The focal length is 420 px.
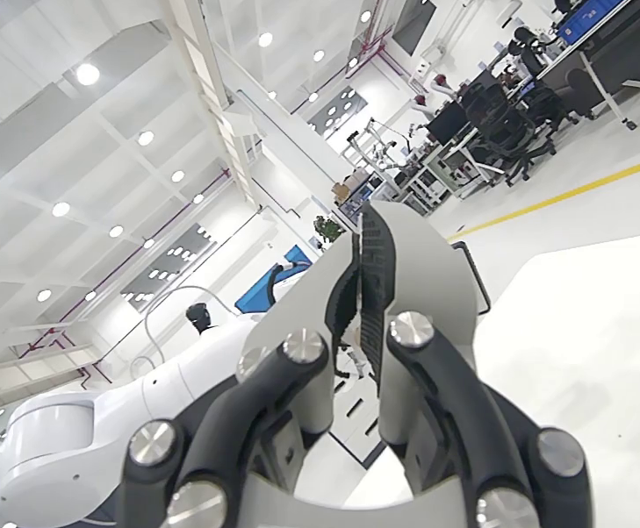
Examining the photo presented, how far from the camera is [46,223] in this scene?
4.77 meters

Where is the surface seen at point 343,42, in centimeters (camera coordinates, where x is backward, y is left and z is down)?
(-630.0, -40.0, -350.7)

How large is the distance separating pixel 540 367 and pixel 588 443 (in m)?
0.13

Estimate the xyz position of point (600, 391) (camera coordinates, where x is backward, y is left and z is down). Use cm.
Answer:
(-37.3, -25.4, 11.5)

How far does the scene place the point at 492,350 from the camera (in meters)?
0.59

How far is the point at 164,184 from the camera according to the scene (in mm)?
5880

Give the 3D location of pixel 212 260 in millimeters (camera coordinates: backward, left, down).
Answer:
(-6478, 1596, -97)

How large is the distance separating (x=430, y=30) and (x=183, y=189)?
181.04 inches

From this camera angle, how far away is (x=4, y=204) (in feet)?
13.52

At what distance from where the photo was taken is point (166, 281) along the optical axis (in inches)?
255.21

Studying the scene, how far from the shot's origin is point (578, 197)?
8.831 feet

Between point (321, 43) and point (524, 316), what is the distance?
6.75 meters

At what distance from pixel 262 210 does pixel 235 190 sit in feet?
1.77

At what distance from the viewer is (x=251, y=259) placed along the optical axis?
6536mm

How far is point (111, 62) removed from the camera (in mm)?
3906

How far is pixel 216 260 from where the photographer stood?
647.9 centimetres

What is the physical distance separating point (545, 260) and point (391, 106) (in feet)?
21.19

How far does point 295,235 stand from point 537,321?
238.59 inches
